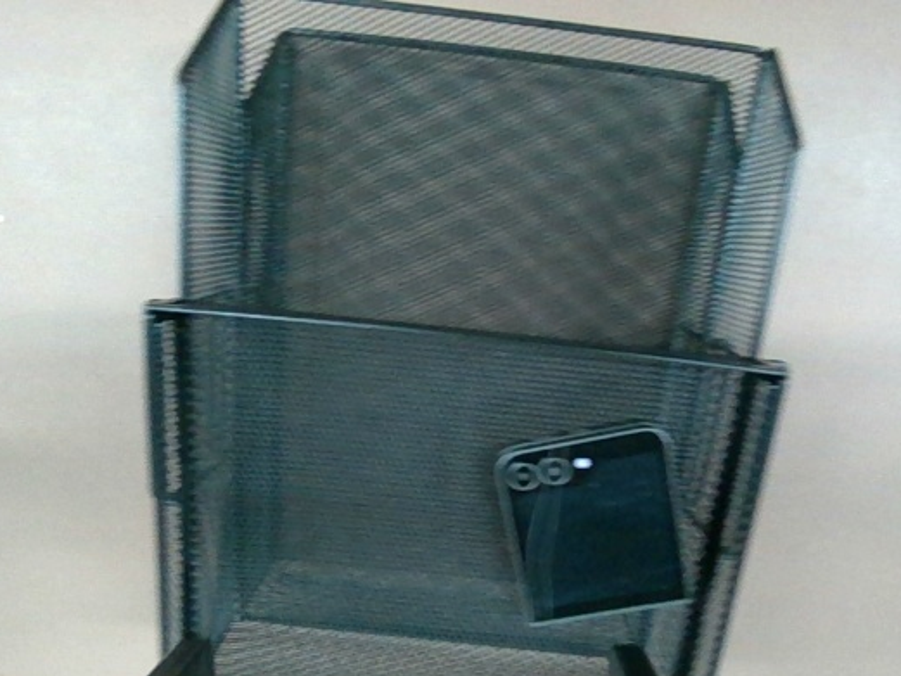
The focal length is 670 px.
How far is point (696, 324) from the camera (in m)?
0.372
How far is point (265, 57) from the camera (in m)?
0.353
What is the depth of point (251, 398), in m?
0.382
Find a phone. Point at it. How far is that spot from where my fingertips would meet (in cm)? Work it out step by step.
Where the fingertips would meet: at (418, 661), depth ≈ 16.4 cm
Phone: at (587, 500), depth ≈ 28.1 cm
Forward = object depth - fingertip depth = 28.1 - 16.4 = 11.7 cm
Right of the fingertips ≈ 6.3 cm
Down from the fingertips ≈ -2.5 cm
Distance = sqrt(forward^2 + right^2 + down^2) = sqrt(11.7^2 + 6.3^2 + (-2.5)^2) = 13.5 cm
